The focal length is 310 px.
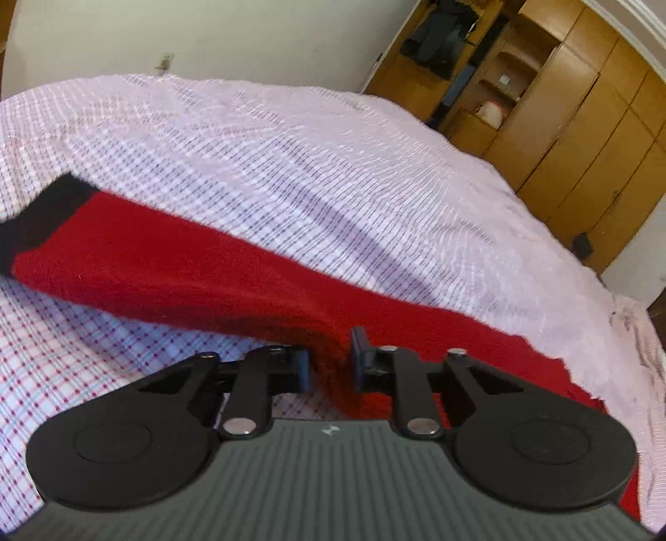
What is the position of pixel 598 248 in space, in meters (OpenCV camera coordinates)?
(2.385, -0.122, 2.048)

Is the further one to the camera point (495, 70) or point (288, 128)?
point (495, 70)

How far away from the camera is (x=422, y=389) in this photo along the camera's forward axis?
77 mm

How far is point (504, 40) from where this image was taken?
2208 millimetres

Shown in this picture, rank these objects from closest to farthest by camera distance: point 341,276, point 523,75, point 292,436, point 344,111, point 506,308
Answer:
point 292,436
point 341,276
point 506,308
point 344,111
point 523,75

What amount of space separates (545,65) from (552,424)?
3.035 metres

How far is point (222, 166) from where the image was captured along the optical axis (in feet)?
0.893

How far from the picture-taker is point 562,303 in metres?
0.536

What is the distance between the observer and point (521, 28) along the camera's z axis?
1.992 metres

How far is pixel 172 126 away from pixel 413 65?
10.681 ft

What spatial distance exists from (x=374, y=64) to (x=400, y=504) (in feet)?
12.175

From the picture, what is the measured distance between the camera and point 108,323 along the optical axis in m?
0.120

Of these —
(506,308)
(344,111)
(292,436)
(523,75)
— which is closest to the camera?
(292,436)

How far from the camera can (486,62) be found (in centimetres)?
242.7

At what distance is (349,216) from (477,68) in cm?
327.0

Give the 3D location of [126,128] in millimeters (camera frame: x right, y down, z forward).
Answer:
(-205, -132, 240)

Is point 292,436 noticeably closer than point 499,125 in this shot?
Yes

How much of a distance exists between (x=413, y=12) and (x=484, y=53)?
3.170 ft

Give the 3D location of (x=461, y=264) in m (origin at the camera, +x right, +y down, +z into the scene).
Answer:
(0.165, 0.002, 0.379)

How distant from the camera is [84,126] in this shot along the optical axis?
0.696 ft

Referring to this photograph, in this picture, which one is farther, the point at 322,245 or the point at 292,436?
the point at 322,245

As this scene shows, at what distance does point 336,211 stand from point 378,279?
7.4 centimetres

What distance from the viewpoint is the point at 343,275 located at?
25.9 centimetres
